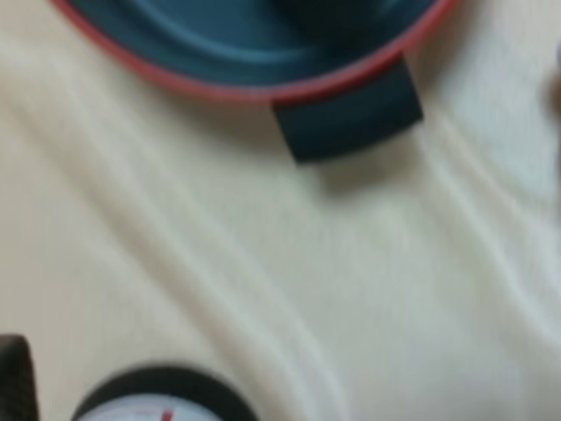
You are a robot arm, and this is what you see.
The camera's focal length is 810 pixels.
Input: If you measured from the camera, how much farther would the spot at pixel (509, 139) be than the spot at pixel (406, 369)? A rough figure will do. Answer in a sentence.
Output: I'd say 204 millimetres.
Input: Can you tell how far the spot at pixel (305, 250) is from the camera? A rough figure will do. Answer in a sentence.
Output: Its depth is about 319 millimetres.
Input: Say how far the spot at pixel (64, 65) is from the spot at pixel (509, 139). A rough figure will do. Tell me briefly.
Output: About 170 millimetres, straight-line.
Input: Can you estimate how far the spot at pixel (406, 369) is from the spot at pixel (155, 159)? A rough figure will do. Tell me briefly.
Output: Approximately 223 millimetres.
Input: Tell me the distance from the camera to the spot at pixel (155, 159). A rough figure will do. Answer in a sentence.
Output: The spot at pixel (155, 159) sits about 313 millimetres away.
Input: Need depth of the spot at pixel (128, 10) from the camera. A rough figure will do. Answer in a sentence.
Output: It's about 293 millimetres away.
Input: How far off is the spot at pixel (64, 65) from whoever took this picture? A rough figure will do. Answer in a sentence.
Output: I'd say 306 millimetres.
